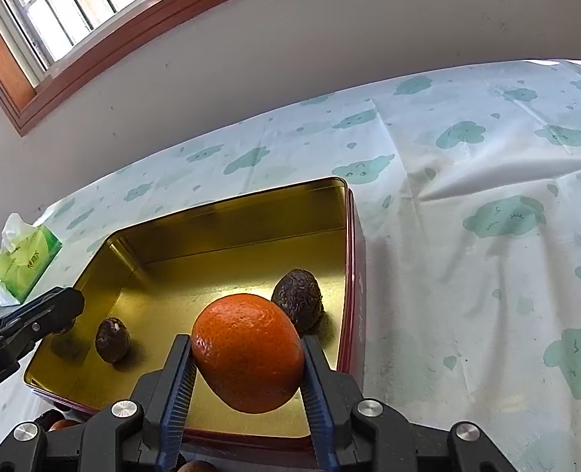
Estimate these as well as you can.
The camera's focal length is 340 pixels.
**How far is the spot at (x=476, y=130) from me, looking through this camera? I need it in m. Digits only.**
0.311

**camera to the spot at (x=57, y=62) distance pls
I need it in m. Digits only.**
0.738

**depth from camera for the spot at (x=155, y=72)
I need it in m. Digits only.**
0.627

